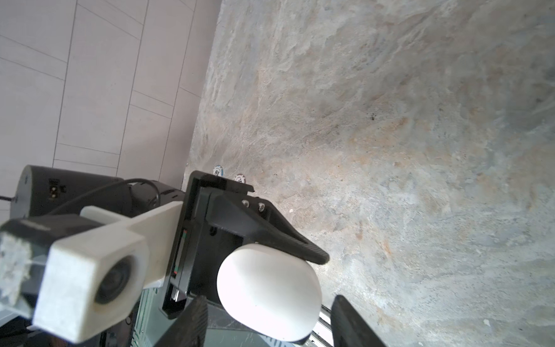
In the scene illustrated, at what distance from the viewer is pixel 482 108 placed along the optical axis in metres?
0.300

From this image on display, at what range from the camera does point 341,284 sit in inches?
14.34

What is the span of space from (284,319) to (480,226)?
31.0 cm

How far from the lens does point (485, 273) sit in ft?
0.897

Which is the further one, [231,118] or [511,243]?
[231,118]

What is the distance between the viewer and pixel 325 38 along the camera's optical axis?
0.445 m

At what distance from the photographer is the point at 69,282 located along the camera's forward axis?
0.067 metres

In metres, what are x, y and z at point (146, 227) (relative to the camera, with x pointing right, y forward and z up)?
(-0.075, 0.114, -0.029)

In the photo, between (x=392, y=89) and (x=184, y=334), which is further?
(x=392, y=89)

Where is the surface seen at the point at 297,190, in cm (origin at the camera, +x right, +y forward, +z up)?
(4.0, 43.6, -3.6)

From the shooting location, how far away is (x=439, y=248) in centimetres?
30.1

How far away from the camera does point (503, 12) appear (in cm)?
30.4

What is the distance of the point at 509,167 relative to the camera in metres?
0.278

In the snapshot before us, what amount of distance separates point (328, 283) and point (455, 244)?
0.642 ft

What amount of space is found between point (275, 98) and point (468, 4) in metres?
0.327

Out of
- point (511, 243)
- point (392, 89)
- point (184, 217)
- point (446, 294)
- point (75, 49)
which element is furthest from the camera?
point (75, 49)

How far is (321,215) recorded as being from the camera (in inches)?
15.80

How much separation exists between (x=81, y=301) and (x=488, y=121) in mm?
423

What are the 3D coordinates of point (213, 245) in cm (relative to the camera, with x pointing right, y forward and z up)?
(-4.5, 14.3, -4.8)

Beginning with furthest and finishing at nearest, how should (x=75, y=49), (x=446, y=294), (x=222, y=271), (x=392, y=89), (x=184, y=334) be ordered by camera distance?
(x=75, y=49), (x=392, y=89), (x=446, y=294), (x=222, y=271), (x=184, y=334)

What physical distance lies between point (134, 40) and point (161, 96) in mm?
139

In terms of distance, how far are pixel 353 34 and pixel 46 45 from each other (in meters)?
0.639

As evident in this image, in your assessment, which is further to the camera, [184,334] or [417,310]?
[417,310]
